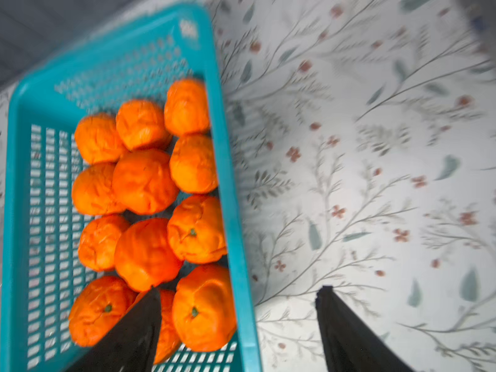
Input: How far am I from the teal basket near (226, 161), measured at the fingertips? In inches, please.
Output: 4.0
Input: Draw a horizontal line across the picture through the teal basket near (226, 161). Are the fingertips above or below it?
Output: below
